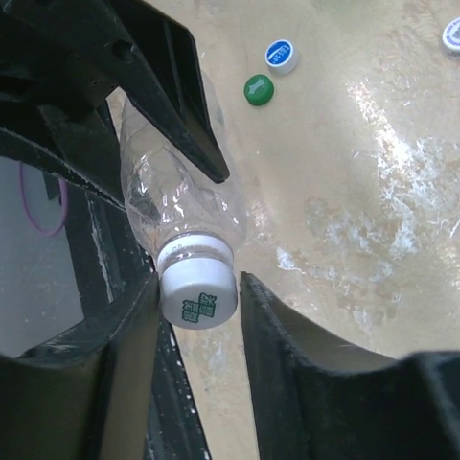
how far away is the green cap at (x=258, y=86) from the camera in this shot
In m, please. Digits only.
0.380
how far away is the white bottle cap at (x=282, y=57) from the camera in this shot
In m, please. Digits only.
0.371
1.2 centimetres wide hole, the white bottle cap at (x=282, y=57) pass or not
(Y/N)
N
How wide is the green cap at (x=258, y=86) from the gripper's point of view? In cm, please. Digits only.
2.9
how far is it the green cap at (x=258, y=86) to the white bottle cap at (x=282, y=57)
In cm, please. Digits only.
3.6
